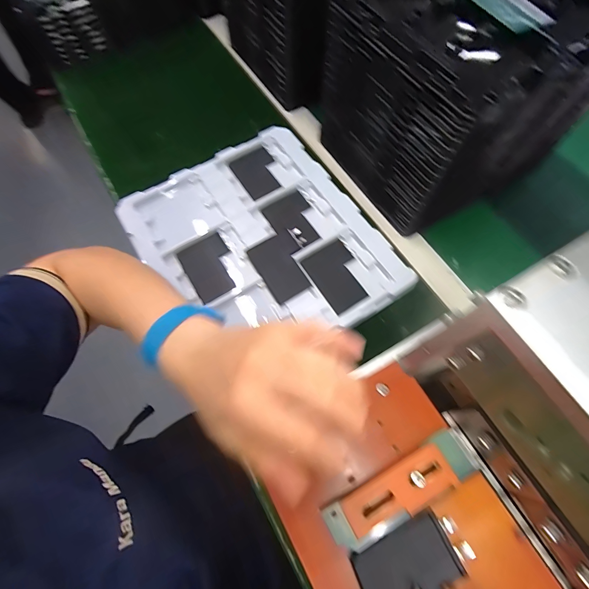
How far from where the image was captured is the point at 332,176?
466 millimetres

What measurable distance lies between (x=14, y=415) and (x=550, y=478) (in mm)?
336

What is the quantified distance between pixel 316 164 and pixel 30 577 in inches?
18.95

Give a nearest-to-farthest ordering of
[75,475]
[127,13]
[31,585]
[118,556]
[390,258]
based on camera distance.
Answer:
[31,585]
[118,556]
[75,475]
[390,258]
[127,13]

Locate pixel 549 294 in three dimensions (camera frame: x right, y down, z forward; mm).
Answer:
(112, 0, 141)

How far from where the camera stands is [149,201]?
45.4 cm

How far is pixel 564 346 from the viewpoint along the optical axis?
5.24 inches

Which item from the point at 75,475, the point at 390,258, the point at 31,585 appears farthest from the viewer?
the point at 390,258

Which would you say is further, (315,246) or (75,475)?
(315,246)

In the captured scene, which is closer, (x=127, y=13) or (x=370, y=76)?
(x=370, y=76)

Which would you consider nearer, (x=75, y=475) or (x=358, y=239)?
(x=75, y=475)

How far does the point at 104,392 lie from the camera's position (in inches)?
17.42

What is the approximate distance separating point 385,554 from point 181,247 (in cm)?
38.2

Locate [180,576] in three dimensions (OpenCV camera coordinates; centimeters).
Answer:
(-7.9, 19.5, 22.2)

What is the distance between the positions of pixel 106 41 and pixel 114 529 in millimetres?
792

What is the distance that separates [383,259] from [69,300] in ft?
1.143

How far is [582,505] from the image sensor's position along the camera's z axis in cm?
15.4

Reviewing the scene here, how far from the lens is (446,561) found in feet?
0.678

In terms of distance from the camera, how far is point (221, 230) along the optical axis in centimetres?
43.5

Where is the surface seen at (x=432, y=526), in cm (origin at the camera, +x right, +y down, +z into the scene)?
(9.4, 15.8, 21.8)

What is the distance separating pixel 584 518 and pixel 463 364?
0.285 ft

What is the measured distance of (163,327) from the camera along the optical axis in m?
0.248

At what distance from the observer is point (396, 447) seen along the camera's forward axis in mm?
243
